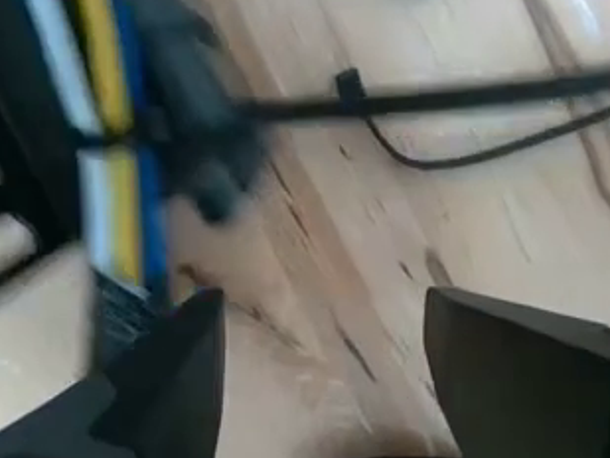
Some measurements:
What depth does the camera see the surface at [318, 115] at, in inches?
The surface at [318, 115] sits about 4.9 in away.
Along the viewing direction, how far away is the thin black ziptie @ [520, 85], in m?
Maybe 0.122 m.
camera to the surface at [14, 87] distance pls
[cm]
Roughly 12.4 cm.
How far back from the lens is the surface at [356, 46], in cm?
Somewhere near 12.2 cm.
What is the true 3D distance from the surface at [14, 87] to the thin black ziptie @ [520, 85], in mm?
I'd say 99 mm.
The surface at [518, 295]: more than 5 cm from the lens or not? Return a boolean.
True
